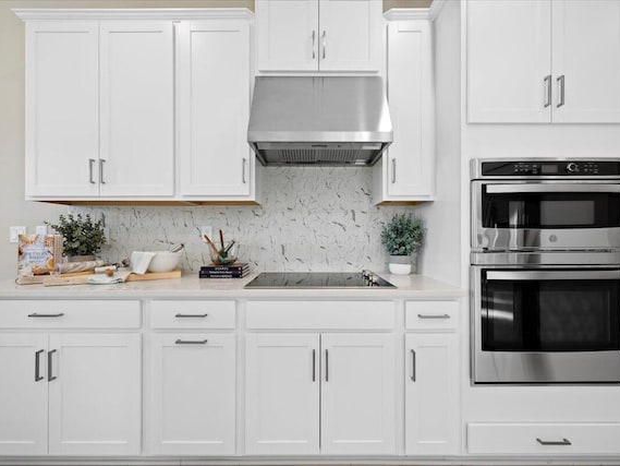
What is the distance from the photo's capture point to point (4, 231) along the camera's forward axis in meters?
2.63

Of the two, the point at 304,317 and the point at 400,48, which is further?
the point at 400,48

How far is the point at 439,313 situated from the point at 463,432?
0.58 meters

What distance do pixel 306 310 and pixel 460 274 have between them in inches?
29.9

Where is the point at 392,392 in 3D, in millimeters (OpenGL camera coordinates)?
(393, -754, -1879)

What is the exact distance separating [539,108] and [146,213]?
93.1 inches

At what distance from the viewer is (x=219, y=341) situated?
188 cm

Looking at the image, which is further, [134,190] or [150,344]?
[134,190]

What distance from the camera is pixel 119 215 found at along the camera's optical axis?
8.67 feet

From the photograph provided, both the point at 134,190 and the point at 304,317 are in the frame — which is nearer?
the point at 304,317

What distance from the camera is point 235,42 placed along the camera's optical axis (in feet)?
7.30

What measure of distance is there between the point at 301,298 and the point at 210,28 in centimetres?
157

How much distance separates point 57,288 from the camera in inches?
76.4

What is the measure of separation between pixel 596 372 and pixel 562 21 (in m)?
1.67

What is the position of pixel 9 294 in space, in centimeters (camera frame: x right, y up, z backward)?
(-142, -29, -188)

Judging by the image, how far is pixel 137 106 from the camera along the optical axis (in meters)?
2.22

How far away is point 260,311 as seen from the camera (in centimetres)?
188

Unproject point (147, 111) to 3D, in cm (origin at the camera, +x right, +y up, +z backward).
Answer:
(-91, 68, -222)

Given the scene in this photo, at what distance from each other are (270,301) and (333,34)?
4.91 ft

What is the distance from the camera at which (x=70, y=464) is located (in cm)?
194

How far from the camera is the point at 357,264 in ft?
8.70
